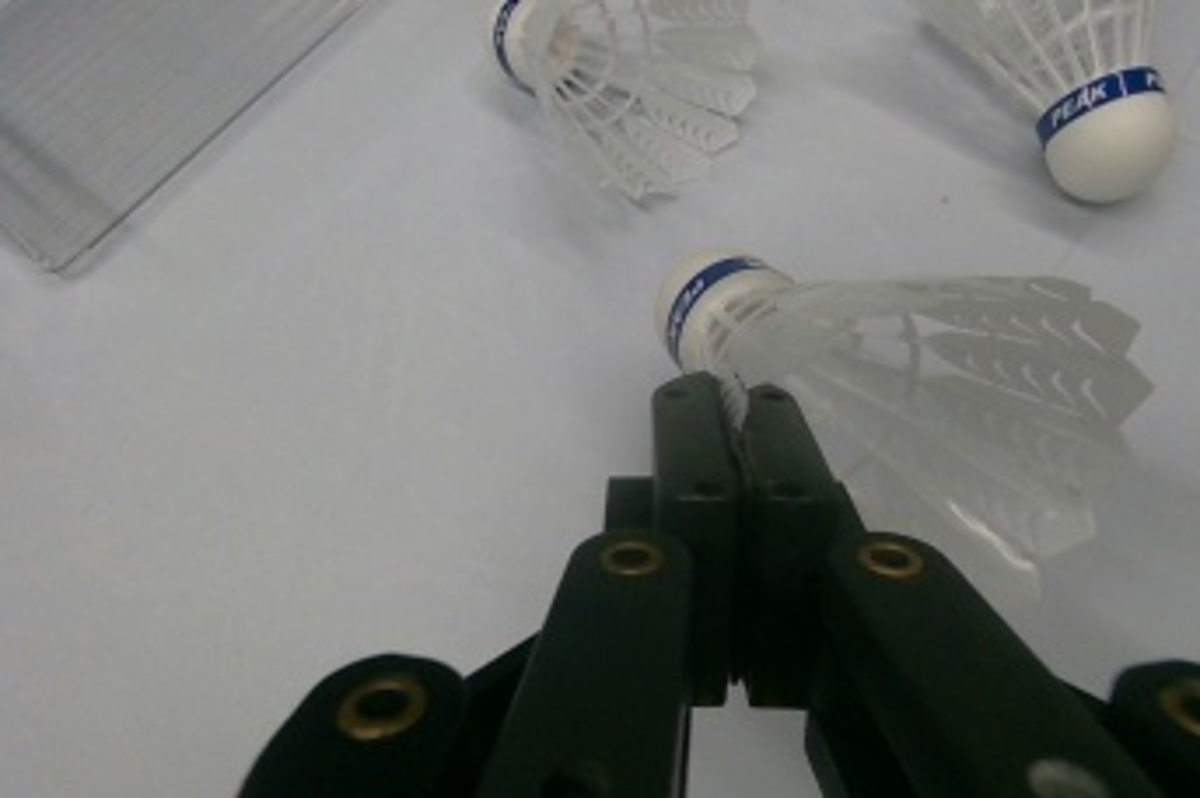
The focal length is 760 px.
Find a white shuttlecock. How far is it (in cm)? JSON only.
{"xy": [634, 64], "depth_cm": 22.8}
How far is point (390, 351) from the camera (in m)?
0.201
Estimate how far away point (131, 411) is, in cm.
20.8
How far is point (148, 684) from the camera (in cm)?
17.3
